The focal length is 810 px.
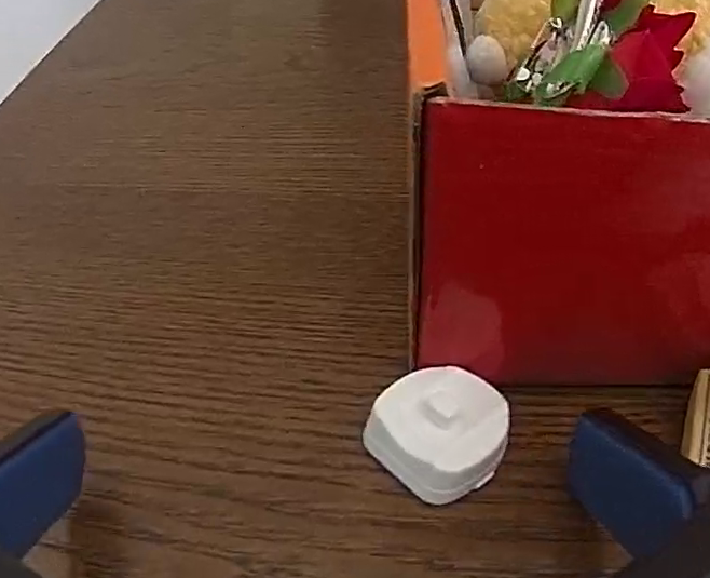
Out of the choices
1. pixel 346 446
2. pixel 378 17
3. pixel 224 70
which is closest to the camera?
pixel 346 446

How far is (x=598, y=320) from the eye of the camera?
0.160 m

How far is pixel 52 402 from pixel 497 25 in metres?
0.164

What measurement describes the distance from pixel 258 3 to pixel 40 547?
0.924 feet

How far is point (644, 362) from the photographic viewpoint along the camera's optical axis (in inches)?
6.60

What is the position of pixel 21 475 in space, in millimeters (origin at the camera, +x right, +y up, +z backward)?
(-52, -30, -117)

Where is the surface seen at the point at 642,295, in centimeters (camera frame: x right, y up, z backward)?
(5.7, -0.2, -15.4)

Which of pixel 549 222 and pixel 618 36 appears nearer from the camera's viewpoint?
pixel 549 222

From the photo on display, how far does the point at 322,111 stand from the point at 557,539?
0.178 m

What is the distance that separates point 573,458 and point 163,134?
18.5 cm

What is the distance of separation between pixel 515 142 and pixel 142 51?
0.236 m

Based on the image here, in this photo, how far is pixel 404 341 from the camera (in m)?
0.192

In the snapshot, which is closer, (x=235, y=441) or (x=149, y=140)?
(x=235, y=441)

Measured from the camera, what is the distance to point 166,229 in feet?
0.745

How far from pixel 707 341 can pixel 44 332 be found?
15.8cm

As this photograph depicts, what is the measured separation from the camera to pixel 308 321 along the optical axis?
198mm

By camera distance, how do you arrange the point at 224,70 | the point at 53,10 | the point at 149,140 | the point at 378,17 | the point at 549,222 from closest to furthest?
the point at 549,222 < the point at 149,140 < the point at 224,70 < the point at 378,17 < the point at 53,10

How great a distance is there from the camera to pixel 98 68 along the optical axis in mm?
311

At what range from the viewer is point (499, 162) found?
13.6cm

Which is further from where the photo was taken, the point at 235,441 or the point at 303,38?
the point at 303,38

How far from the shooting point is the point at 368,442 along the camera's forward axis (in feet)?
0.546

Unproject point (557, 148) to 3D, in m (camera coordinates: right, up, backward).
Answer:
(0.034, 0.023, -0.133)

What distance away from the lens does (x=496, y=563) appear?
5.78 inches
